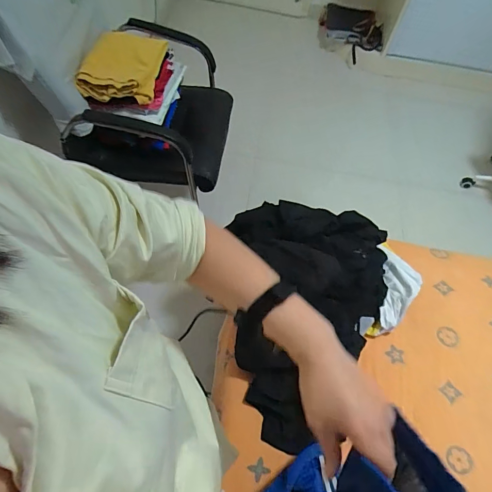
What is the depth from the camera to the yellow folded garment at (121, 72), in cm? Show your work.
Edge pixels: (78, 68), (161, 68)
Actual size across the view ≈ 27.0 cm
Size in the image = 161 − 78 = 83 px
Focal length ≈ 360 px
Distance = focal length × actual size / size in the image = 360 × 27.0 / 83 = 117.1 cm
